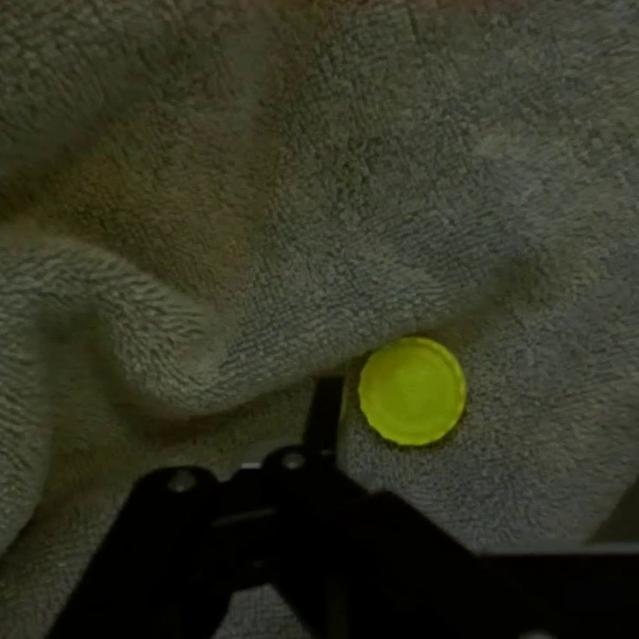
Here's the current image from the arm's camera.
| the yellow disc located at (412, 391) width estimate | 1.2 inches |
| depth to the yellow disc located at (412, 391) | 7.2 inches |
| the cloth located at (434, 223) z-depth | 7.0 inches |
